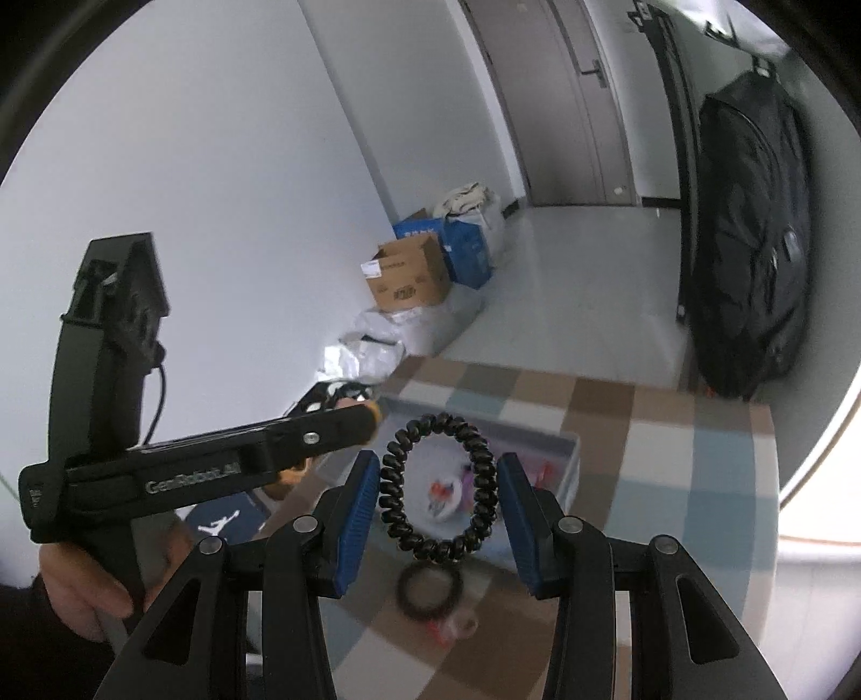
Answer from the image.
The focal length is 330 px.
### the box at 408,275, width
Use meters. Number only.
0.288

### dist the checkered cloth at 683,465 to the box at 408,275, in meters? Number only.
1.051

